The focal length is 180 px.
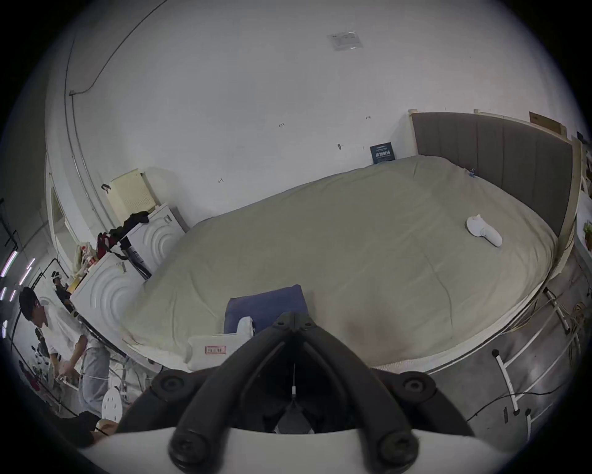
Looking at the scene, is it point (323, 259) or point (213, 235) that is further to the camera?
point (213, 235)

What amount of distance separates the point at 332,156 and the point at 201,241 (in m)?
1.076

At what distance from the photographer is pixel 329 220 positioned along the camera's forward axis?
675 mm

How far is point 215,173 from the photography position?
1.294 metres

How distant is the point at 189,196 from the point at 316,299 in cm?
155.4

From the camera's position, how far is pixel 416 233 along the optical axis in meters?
0.438

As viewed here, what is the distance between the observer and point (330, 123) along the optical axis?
1.037 meters

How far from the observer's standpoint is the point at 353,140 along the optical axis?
108.8 centimetres

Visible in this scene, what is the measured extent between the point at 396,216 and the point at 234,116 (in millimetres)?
1244

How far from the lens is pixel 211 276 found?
0.642m

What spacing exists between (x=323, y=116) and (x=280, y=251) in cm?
99.5

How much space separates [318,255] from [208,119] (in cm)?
132.1

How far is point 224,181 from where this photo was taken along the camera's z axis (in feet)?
4.356

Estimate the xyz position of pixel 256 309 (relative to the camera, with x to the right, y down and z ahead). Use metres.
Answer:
(-0.080, 0.146, 0.329)

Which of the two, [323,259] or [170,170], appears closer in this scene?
[323,259]

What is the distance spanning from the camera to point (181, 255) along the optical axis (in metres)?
0.981

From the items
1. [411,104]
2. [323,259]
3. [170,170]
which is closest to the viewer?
[323,259]

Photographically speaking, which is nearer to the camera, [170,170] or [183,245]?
[183,245]

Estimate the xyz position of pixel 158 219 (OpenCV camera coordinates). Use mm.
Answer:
(-1194, -157, 1210)

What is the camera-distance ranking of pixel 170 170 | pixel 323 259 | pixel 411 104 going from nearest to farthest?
pixel 323 259 → pixel 411 104 → pixel 170 170

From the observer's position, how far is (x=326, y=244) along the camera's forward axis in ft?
1.849

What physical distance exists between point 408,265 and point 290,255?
36.3 centimetres

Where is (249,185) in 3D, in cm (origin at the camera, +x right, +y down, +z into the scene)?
(-37.3, -41.5, 133.5)
